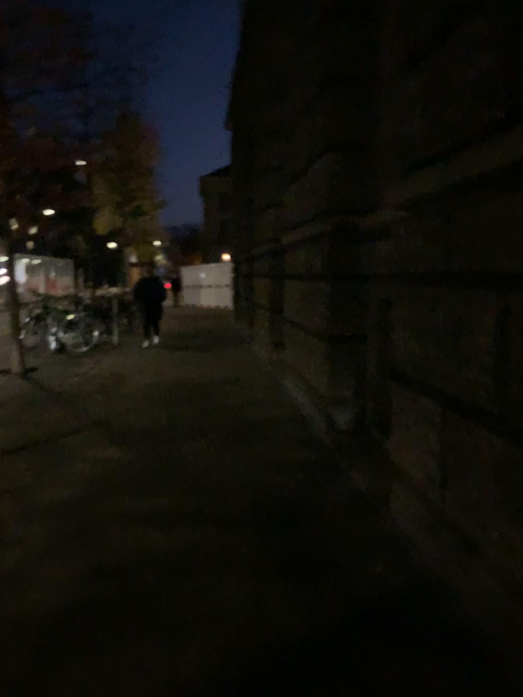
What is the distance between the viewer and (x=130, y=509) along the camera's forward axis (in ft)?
11.1

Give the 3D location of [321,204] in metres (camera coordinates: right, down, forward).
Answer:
(0.50, -1.13, 4.83)

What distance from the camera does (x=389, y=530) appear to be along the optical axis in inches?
118

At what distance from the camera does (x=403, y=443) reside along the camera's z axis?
9.84 ft

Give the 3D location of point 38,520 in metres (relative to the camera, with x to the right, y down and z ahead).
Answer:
(-1.24, 1.00, 3.27)

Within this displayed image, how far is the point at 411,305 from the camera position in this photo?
2.82 m

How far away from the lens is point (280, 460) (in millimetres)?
4215

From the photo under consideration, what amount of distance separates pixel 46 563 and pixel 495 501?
79.6 inches

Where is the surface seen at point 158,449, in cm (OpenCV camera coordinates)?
(-80, 85, 456)

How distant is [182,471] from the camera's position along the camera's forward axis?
402cm

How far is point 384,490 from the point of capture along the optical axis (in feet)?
11.1

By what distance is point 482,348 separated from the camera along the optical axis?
2.12 metres

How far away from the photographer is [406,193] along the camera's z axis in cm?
276

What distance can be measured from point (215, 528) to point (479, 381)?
1.64 meters
